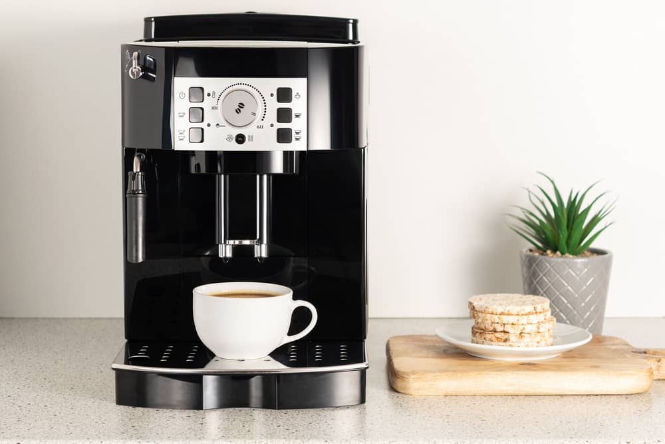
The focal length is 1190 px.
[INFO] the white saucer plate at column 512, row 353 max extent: 15.0 cm.
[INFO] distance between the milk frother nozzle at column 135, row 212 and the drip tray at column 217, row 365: 16.0 cm.
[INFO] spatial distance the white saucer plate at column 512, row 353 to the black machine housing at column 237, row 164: 32.4 cm.
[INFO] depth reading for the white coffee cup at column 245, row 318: 108.2 cm.
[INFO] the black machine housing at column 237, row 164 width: 22.7 cm.
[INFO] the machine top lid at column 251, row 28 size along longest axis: 21.1 cm.
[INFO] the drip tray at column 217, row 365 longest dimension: 23.4 cm.
